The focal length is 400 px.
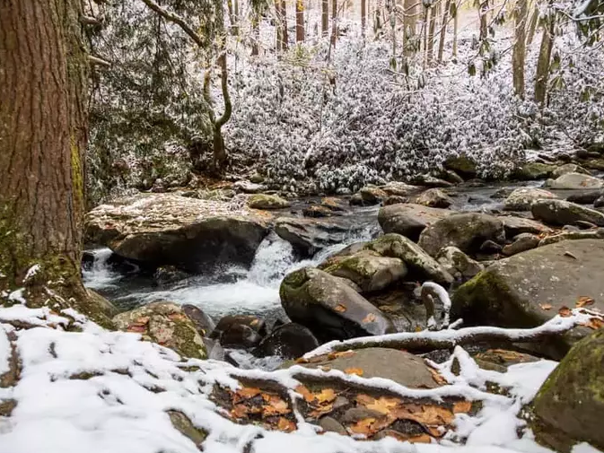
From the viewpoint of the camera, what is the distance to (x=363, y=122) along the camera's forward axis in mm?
12859

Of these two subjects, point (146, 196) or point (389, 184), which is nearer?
point (146, 196)

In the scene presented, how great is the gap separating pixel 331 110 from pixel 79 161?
11397 mm

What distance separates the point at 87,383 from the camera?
1650 mm

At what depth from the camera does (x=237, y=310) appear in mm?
5587

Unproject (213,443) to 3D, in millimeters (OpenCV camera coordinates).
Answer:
(-342, 834, 1530)

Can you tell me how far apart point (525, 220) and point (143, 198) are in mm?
7209

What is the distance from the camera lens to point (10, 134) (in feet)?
7.42

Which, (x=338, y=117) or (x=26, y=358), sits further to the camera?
(x=338, y=117)

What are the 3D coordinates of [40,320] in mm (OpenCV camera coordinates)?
(-1389, 501, 2087)

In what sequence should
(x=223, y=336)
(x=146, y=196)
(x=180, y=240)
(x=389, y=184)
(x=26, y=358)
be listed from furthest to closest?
1. (x=389, y=184)
2. (x=146, y=196)
3. (x=180, y=240)
4. (x=223, y=336)
5. (x=26, y=358)

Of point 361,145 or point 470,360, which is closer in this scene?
point 470,360

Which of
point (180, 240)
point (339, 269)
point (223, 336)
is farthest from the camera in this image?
point (180, 240)

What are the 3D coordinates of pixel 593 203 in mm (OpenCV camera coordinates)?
(5710, -455, 8187)

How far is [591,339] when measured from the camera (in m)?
1.59

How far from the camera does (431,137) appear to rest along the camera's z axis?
12.3 m

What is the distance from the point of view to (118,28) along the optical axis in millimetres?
7553

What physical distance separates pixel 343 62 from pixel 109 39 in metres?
8.32

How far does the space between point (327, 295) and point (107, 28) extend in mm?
6598

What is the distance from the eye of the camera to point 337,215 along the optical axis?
9.23 metres

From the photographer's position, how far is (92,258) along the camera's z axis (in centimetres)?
711

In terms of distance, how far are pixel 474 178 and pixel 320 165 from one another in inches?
177

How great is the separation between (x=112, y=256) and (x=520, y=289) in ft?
21.1
